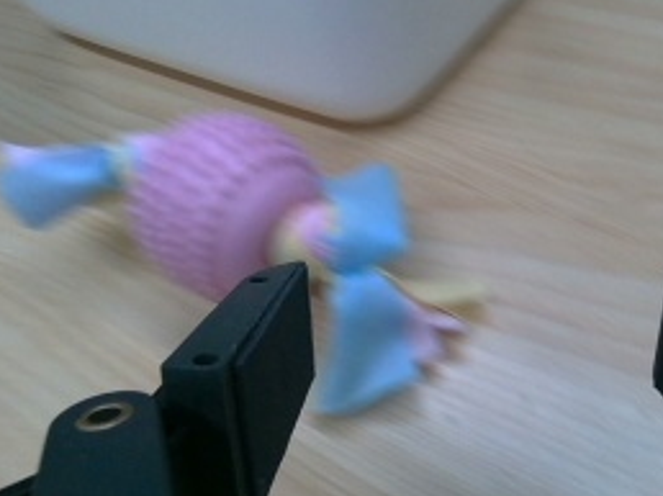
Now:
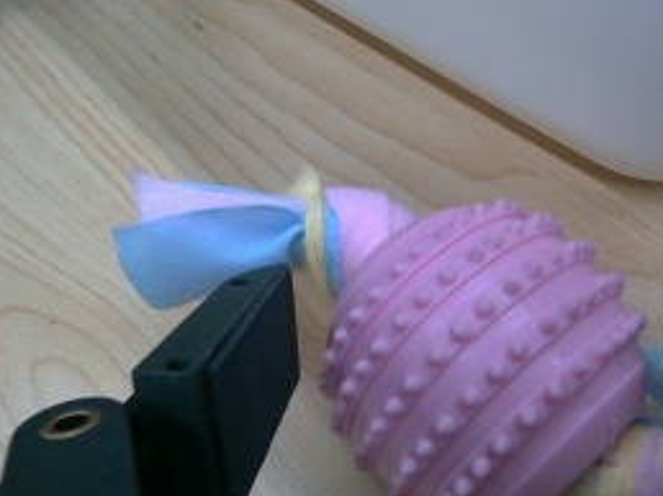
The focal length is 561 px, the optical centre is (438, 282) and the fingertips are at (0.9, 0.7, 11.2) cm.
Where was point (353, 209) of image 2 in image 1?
[148, 141]
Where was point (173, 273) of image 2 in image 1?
[34, 193]
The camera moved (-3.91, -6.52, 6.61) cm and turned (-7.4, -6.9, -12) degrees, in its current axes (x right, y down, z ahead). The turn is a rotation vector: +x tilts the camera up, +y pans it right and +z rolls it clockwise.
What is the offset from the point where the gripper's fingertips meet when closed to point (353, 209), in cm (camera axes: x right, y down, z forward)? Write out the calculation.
Same point in image 1: (148, 141)
Lens distortion: small
Without the rotation = (148, 141) rotated by (7.4, 6.9, 12) degrees = (259, 20)
Parallax in y = 20 - 209 = -189 px
Pixels from centre = 20 - 282 = -262 px
Depth = (focal length * move down - pixels from centre * move ahead) / parallax = (561 * (-6.52) - (-262) * 6.61) / (-189) = (-3657.72 - (-1731.82)) / (-189) = -1925.9 / (-189) = 10.2 cm
Right of the camera = (x - centre x) * depth / focal length = (353 - 438) * 10.2 / 561 = -1.5 cm
Down from the camera = (y - centre y) * depth / focal length = (209 - 282) * 10.2 / 561 = -1.3 cm
From the fingertips = (right, down, depth) - fingertips = (-1.5, -1.3, 10.2) - (0.9, 0.7, 11.2) = (-2.4, -2.0, -1.0) cm
Between the fingers? no
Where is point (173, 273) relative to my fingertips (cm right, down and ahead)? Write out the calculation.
Same point in image 1: (34, 193)
Lens distortion: small
Without the rotation = (34, 193) rotated by (7.4, 6.9, 12) degrees = (149, 53)
Parallax in y = 53 - 273 = -220 px
Pixels from centre = 53 - 282 = -229 px
Depth = (focal length * move down - pixels from centre * move ahead) / parallax = (561 * (-6.52) - (-229) * 6.61) / (-220) = (-3657.72 - (-1513.69)) / (-220) = -2144.03 / (-220) = 9.7 cm
Right of the camera = (x - centre x) * depth / focal length = (173 - 438) * 9.7 / 561 = -4.6 cm
Down from the camera = (y - centre y) * depth / focal length = (273 - 282) * 9.7 / 561 = -0.2 cm
From the fingertips = (right, down, depth) - fingertips = (-4.6, -0.2, 9.7) - (0.9, 0.7, 11.2) = (-5.5, -0.9, -1.5) cm
Between the fingers? no
